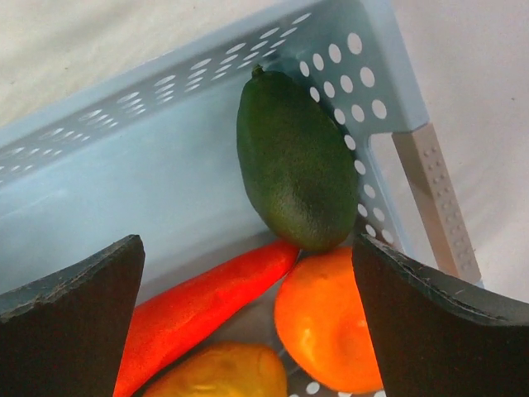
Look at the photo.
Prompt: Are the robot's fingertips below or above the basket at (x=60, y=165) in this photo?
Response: Below.

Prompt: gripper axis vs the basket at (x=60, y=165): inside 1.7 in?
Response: No.

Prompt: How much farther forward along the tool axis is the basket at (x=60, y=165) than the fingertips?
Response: 53 mm.

